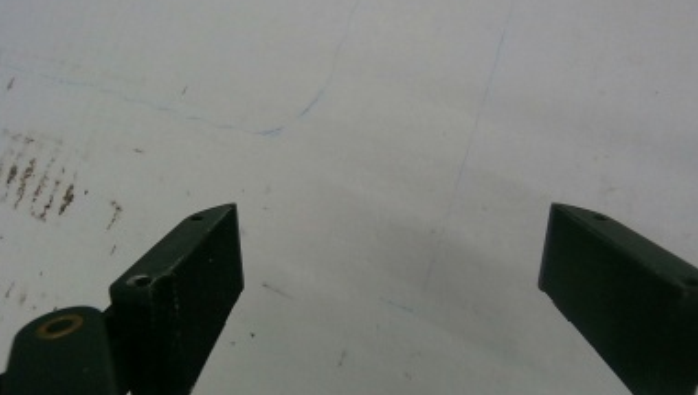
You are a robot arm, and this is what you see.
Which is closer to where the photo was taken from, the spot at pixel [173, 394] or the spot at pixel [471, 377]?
the spot at pixel [173, 394]
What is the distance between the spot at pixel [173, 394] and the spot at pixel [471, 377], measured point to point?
11.2 centimeters
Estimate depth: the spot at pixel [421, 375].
15.0 centimeters
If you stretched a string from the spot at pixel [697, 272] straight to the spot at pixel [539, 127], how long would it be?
10.5 centimeters
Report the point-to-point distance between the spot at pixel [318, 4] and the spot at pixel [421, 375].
17.9 centimeters
